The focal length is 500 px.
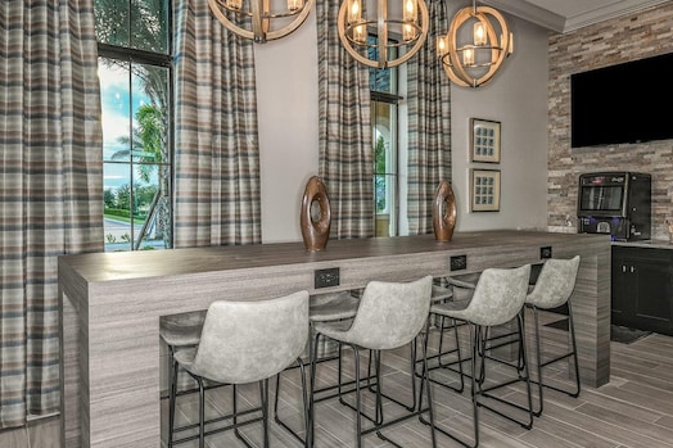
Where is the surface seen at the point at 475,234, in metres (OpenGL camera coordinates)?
(1.04, -0.08, -3.72)

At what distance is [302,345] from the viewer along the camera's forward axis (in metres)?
2.09

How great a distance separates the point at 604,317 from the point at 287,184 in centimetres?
254

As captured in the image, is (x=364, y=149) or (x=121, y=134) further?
(x=364, y=149)

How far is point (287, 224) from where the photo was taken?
409cm

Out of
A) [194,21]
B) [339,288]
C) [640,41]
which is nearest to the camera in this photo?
[339,288]

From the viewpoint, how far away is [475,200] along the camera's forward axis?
548cm

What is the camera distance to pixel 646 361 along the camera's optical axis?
391cm

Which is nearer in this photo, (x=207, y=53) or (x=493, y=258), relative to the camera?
(x=493, y=258)

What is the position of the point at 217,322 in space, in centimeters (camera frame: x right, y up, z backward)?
(-42, -35, -183)

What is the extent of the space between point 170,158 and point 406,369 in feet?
7.77

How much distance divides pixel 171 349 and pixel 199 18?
91.9 inches

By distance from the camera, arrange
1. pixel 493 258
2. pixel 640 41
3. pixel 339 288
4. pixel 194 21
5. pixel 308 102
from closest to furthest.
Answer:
1. pixel 339 288
2. pixel 493 258
3. pixel 194 21
4. pixel 308 102
5. pixel 640 41

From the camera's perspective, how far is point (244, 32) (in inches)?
99.1

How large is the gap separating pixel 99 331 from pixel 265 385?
2.83 ft

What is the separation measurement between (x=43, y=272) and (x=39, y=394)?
0.73 metres

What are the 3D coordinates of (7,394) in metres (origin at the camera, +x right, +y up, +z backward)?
(-1.87, -0.97, -2.97)

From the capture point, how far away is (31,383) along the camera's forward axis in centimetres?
308

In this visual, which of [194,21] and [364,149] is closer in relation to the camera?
[194,21]

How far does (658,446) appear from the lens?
255 cm

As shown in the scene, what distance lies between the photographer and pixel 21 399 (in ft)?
9.85

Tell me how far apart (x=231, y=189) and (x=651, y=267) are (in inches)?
154

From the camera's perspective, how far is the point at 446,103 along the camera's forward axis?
5.01m
